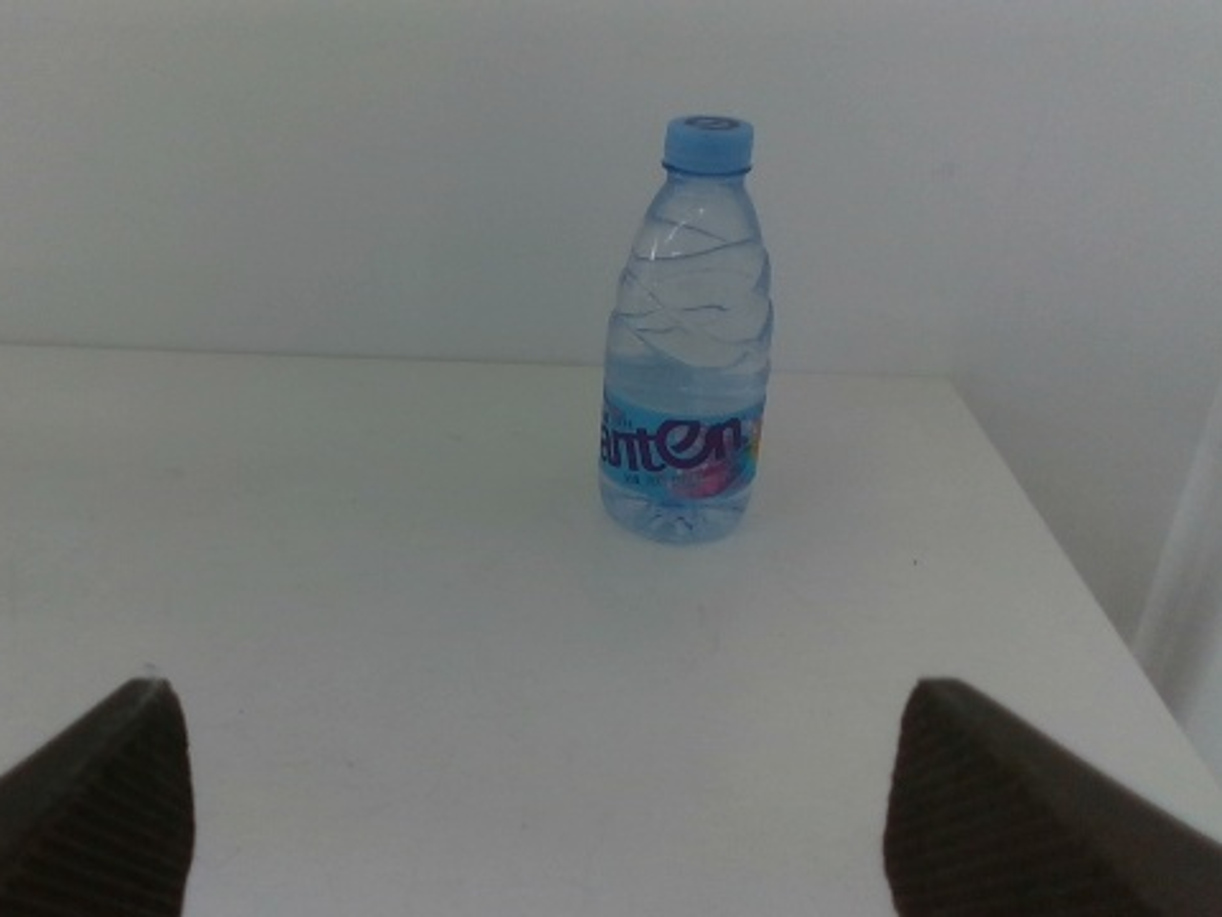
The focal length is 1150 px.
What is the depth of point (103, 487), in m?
0.51
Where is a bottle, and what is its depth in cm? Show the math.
Position in the image: (693, 317)
Endpoints: (675, 542), (705, 115)
Span in pixels = √((705 - 675)² + (542 - 115)²) = 428 px
Actual span ≈ 16.8 cm
Distance = focal length × actual span / span in pixels = 1150 × 16.8 / 428 = 45.1 cm
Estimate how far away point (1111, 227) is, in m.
0.58
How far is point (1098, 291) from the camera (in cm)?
59.6
